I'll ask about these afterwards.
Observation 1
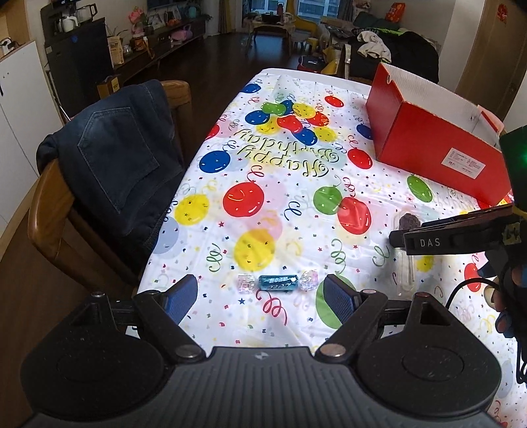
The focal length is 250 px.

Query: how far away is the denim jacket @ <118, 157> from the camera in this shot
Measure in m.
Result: 0.364 m
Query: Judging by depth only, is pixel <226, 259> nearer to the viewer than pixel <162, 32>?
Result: yes
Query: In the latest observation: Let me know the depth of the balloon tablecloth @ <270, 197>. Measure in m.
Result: 0.278 m
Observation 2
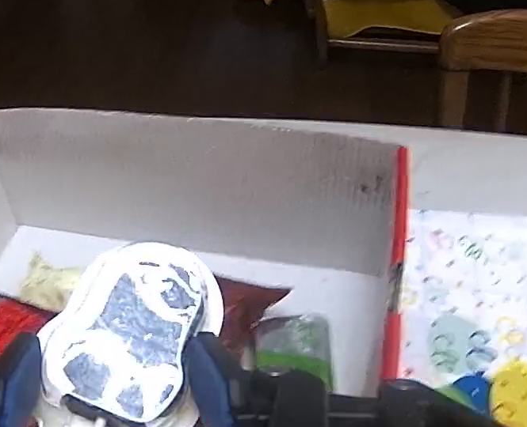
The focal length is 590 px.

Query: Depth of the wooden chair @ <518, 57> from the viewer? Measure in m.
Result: 0.663 m
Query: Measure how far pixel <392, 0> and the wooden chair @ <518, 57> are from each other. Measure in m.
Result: 1.228 m
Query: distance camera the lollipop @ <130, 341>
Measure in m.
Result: 0.143 m
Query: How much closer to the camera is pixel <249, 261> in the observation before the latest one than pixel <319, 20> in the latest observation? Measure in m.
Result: 1.669 m
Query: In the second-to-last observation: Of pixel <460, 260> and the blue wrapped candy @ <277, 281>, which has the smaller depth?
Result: the blue wrapped candy @ <277, 281>
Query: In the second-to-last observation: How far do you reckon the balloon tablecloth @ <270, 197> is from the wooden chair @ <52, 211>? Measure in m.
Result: 0.305 m
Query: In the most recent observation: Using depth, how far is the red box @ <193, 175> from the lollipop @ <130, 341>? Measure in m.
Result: 0.233 m
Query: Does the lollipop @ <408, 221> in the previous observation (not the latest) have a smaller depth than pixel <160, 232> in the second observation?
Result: yes
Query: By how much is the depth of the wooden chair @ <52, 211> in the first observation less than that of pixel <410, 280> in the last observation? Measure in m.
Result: 0.136 m
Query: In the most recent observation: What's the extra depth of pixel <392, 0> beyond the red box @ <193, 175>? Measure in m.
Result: 1.416 m
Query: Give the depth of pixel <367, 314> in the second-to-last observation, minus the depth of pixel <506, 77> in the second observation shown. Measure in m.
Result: -0.616 m
